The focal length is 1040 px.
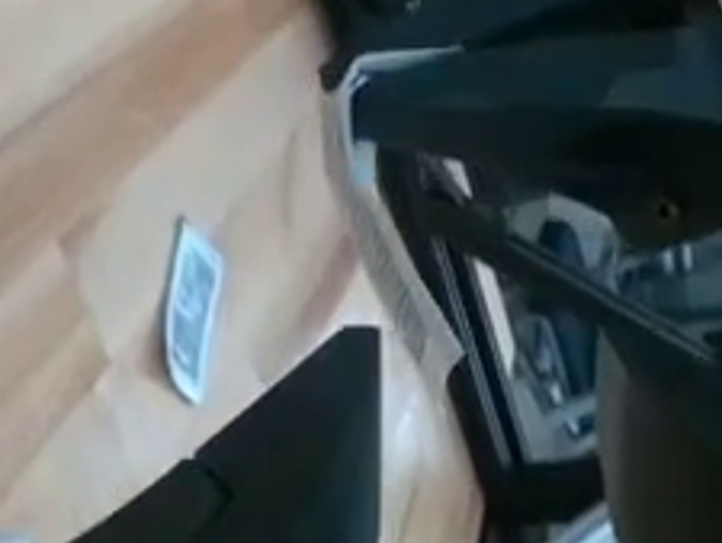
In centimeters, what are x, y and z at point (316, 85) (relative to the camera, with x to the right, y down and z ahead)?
(-2.3, -9.7, 53.7)

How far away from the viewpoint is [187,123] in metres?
0.403

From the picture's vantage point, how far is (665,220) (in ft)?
0.596

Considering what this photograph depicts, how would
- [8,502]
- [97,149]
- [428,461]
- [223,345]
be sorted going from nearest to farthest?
[8,502] < [97,149] < [223,345] < [428,461]

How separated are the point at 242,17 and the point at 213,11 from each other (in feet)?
0.093

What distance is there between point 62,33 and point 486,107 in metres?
0.227

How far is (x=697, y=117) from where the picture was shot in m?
0.156

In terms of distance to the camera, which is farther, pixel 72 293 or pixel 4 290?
pixel 72 293

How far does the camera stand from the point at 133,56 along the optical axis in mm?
374

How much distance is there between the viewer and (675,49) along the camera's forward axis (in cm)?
15.7

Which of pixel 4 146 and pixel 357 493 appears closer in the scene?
pixel 357 493

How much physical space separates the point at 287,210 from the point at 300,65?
0.274 ft

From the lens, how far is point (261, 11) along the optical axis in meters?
0.485

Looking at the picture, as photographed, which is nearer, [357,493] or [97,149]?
[357,493]

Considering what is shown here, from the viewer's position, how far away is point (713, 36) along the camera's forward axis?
0.157 meters

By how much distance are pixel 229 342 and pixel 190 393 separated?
0.037 meters

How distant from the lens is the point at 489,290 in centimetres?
72.8

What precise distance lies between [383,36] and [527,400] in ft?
2.042

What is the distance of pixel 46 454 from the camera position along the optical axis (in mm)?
301

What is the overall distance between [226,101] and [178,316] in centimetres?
10.7

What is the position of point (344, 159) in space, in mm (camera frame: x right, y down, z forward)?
(-2, -16, 142)

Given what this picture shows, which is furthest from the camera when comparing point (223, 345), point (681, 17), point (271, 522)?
point (223, 345)

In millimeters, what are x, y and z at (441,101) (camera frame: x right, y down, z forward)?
(11, -24, 146)
